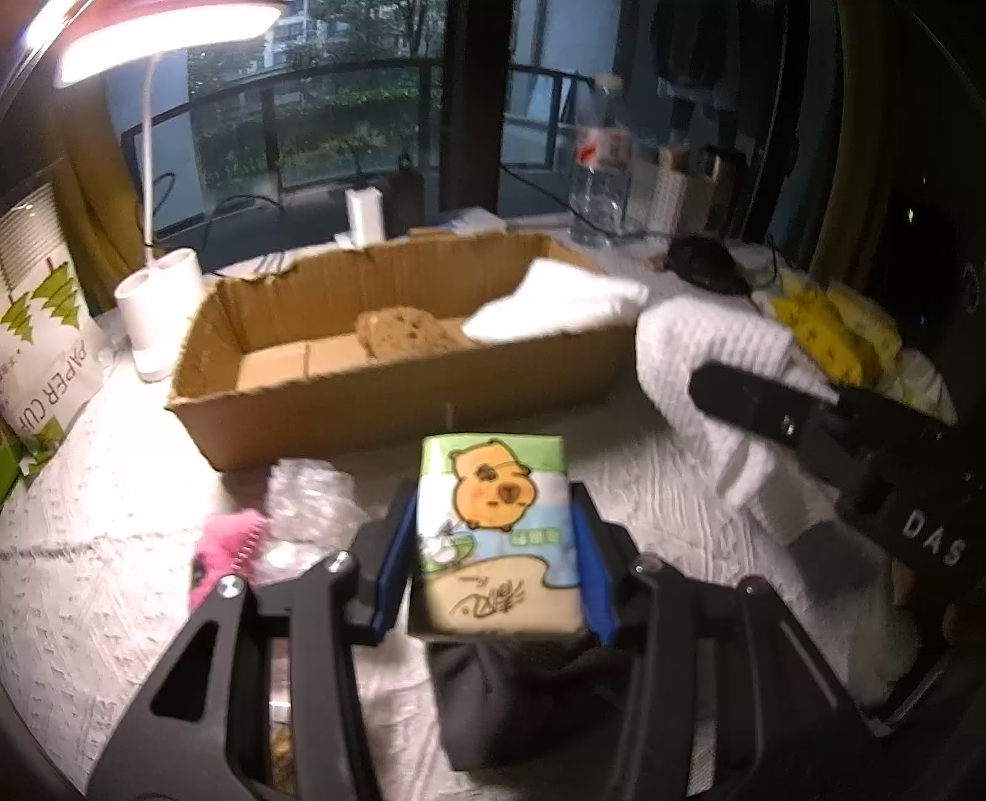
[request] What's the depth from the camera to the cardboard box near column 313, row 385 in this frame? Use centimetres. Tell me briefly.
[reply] Around 14.9 cm.
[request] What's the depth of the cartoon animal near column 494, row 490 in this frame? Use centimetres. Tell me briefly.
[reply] Around 10.6 cm.
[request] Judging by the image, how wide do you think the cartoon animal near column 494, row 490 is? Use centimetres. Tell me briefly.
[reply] Probably around 2.3 cm.
